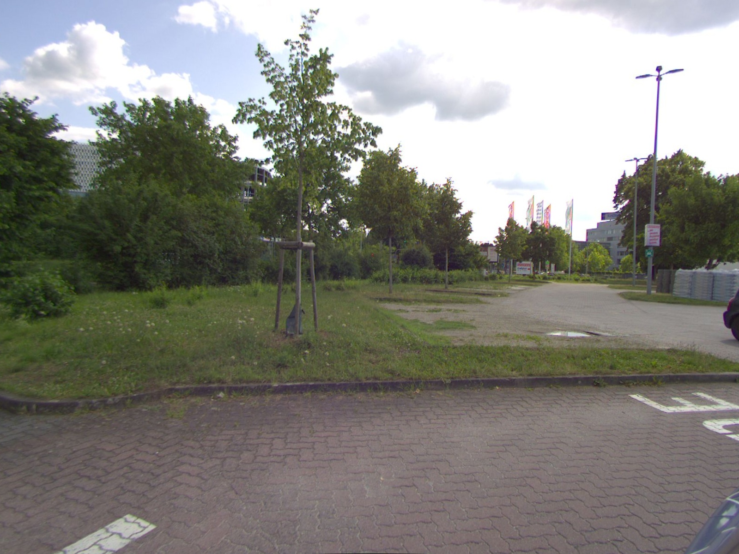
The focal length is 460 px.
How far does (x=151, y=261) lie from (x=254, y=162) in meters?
10.6

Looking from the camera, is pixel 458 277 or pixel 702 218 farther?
pixel 458 277

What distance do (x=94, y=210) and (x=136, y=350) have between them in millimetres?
11280

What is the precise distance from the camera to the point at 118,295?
13.2 meters

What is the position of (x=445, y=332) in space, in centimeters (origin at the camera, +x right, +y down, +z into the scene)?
(142, 100, 858)

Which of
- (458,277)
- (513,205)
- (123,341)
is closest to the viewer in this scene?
(123,341)

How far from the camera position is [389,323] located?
28.9 ft

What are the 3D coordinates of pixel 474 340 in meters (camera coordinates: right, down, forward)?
(1.85, 1.07, 8.05)

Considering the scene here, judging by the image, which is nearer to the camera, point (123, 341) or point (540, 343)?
point (123, 341)

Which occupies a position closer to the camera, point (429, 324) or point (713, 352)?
point (713, 352)

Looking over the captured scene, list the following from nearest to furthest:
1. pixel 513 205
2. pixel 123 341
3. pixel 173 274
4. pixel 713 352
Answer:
1. pixel 123 341
2. pixel 713 352
3. pixel 173 274
4. pixel 513 205

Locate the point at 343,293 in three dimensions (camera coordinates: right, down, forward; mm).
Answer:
(-928, 591, 16670)

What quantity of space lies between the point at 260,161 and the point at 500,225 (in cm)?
4107

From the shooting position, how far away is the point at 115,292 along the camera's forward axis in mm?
14330

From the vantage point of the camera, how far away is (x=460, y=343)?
7.82 meters

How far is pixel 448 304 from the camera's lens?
1575cm

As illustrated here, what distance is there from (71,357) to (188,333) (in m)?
1.61

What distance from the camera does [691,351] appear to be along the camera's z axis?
720 centimetres

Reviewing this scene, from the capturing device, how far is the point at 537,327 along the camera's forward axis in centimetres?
1034

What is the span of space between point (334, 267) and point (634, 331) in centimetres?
2019

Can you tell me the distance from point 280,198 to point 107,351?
32.7m

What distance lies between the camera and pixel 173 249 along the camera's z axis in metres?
17.3

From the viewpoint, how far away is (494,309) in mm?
14296
